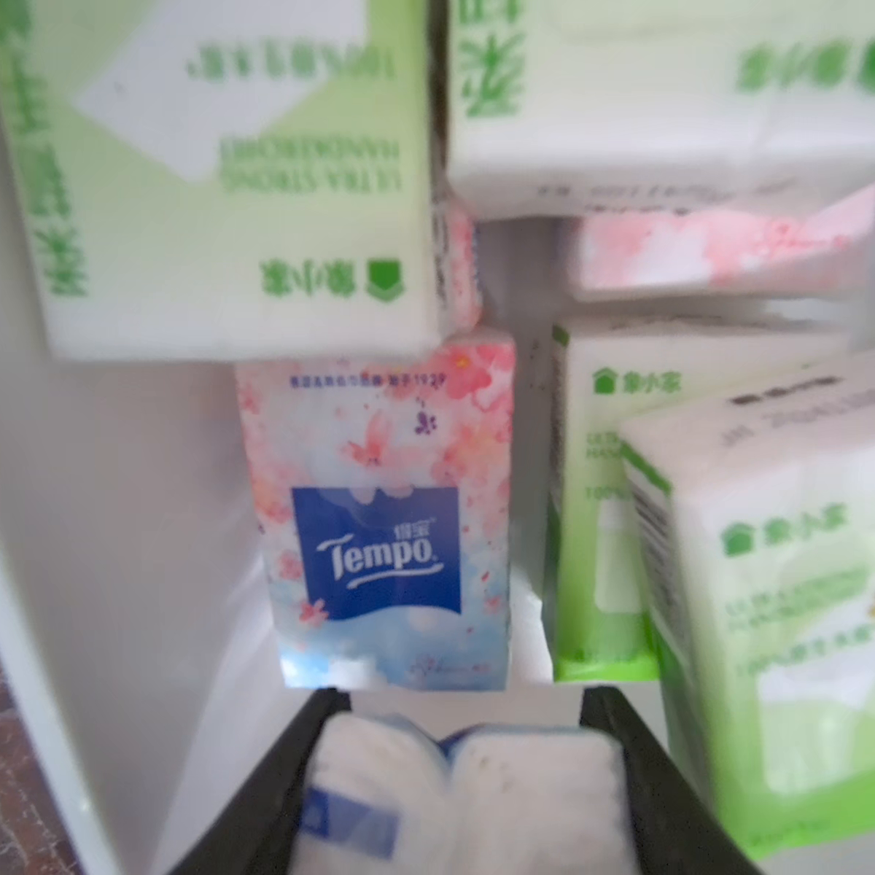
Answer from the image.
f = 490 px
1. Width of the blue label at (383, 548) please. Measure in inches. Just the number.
1.3
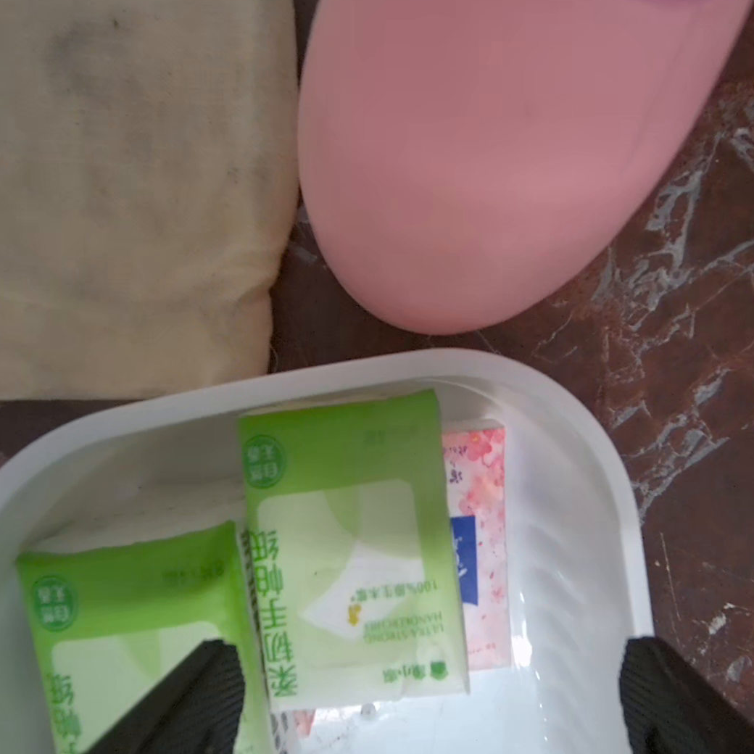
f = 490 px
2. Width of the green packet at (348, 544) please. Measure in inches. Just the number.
2.0
